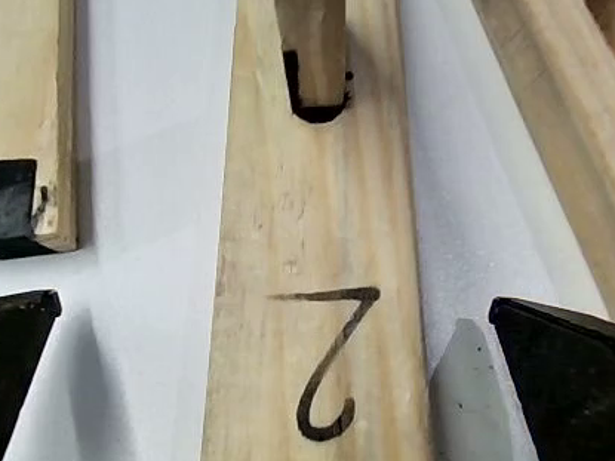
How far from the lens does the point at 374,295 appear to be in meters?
0.09

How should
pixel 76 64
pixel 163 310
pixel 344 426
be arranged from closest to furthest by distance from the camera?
pixel 344 426 → pixel 163 310 → pixel 76 64

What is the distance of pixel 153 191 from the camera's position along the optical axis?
111mm

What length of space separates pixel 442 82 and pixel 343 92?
4.6 centimetres

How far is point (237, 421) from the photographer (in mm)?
78

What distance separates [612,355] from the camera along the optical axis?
6.4 centimetres

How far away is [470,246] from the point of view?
111mm

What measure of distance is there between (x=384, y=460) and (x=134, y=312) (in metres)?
0.06

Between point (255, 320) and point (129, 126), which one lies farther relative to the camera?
point (129, 126)

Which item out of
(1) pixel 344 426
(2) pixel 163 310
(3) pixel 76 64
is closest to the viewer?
(1) pixel 344 426

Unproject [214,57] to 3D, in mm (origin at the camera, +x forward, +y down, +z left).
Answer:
(129, -48, 26)

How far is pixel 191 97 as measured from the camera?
0.12m

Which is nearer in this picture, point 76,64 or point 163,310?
point 163,310

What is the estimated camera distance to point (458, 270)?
108mm

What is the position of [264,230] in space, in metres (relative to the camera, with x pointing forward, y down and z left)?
(0.092, 0.000, 0.009)

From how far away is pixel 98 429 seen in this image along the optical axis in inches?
3.48

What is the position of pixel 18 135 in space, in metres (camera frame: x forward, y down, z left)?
(0.099, -0.021, 0.064)

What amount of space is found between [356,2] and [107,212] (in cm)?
7.8

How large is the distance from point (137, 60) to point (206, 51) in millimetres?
19

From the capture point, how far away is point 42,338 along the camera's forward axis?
76mm

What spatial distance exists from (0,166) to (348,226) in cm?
7.5

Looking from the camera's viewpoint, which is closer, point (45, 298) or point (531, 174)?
point (45, 298)
